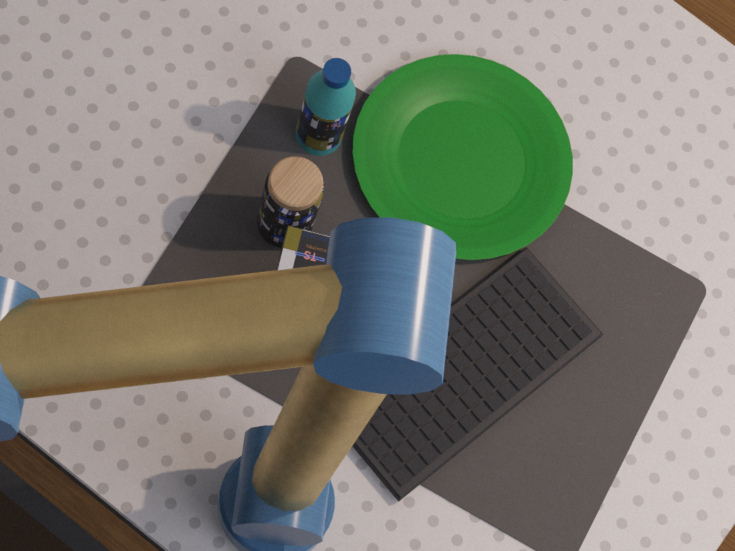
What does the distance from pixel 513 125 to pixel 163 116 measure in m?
0.40

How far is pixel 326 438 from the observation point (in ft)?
4.73

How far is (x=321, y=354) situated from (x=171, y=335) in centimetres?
10.4

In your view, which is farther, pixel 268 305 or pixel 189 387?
pixel 189 387

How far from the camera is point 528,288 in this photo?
194.8 centimetres

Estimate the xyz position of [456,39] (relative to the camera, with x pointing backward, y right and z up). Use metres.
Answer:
(-2.064, 0.104, 0.278)

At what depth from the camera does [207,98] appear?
1.99 m

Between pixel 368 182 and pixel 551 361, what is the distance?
11.22 inches

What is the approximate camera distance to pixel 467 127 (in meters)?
2.02

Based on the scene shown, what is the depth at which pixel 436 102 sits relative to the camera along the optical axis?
202.4cm

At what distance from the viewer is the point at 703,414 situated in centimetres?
194.8

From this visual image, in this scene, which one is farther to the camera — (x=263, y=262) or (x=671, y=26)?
(x=671, y=26)

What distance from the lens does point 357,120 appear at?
1.99m

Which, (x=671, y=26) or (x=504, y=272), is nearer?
(x=504, y=272)

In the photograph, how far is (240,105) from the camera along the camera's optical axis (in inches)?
78.50

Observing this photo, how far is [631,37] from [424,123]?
287 millimetres

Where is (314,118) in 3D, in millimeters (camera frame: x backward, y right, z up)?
(-1903, -58, 170)

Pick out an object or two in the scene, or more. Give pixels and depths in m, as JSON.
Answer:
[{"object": "plate", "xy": [464, 153], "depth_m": 2.008}, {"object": "jar", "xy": [289, 199], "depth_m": 1.826}]
